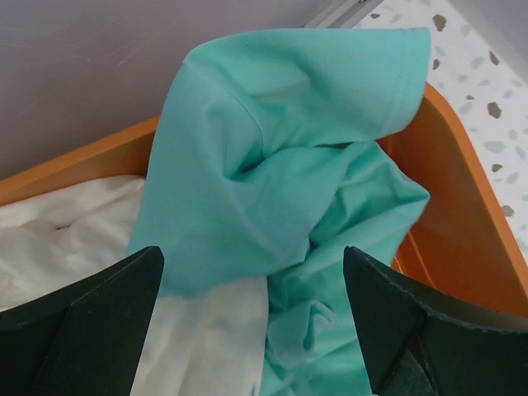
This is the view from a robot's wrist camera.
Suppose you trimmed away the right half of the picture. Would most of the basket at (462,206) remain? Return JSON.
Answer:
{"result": "no"}
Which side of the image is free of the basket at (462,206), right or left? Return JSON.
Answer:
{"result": "left"}
